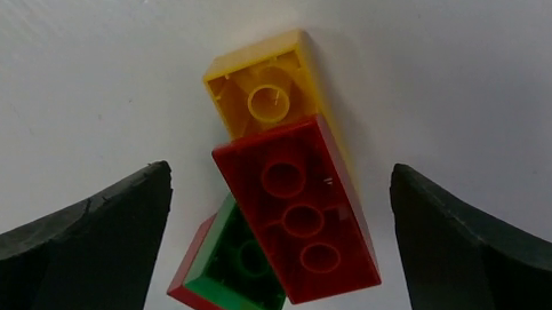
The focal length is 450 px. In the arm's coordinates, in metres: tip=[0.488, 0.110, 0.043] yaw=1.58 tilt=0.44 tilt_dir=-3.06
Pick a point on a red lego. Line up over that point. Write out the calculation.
Red lego: pixel (287, 176)
Where the gripper would land: (278, 172)
Error right in the picture ≈ 0.004 m
Error up in the picture ≈ 0.007 m
Picture right, in the arm's axes = (cos(yaw), sin(yaw)) = (cos(1.58), sin(1.58)) = (-0.009, 1.000)
Picture up, in the arm's axes = (-sin(yaw), cos(yaw)) = (-1.000, -0.009)
Move = error right × picture right + error up × picture up = 0.004 × (-0.009, 1.000) + 0.007 × (-1.000, -0.009) = (-0.007, 0.004) m
Target = tip + move = (0.488, 0.110) + (-0.007, 0.004) = (0.481, 0.114) m
Length of the move = √((-0.007)² + 0.004²) = 0.008 m
Lined up before the move (within 0.02 m)? 0.008 < 0.02, so yes
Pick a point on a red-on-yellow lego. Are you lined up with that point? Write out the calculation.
Red-on-yellow lego: pixel (264, 85)
Where the gripper would land: (278, 172)
Error right in the picture ≈ -0.004 m
Error up in the picture ≈ 0.031 m
Picture right, in the arm's axes = (cos(yaw), sin(yaw)) = (cos(1.58), sin(1.58)) = (-0.009, 1.000)
Picture up, in the arm's axes = (-sin(yaw), cos(yaw)) = (-1.000, -0.009)
Move = error right × picture right + error up × picture up = -0.004 × (-0.009, 1.000) + 0.031 × (-1.000, -0.009) = (-0.031, -0.004) m
Target = tip + move = (0.488, 0.110) + (-0.031, -0.004) = (0.457, 0.106) m
Length of the move = √((-0.031)² + (-0.004)²) = 0.031 m
Lined up (within 0.02 m)? 0.031 ≥ 0.02, so no
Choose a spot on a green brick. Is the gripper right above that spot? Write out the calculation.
Green brick: pixel (231, 272)
Where the gripper would land: (278, 172)
Error right in the picture ≈ -0.015 m
Error up in the picture ≈ -0.033 m
Picture right, in the arm's axes = (cos(yaw), sin(yaw)) = (cos(1.58), sin(1.58)) = (-0.009, 1.000)
Picture up, in the arm's axes = (-sin(yaw), cos(yaw)) = (-1.000, -0.009)
Move = error right × picture right + error up × picture up = -0.015 × (-0.009, 1.000) + (-0.033) × (-1.000, -0.009) = (0.033, -0.015) m
Target = tip + move = (0.488, 0.110) + (0.033, -0.015) = (0.521, 0.095) m
Length of the move = √(0.033² + (-0.015)²) = 0.036 m
Lined up (within 0.02 m)? 0.036 ≥ 0.02, so no
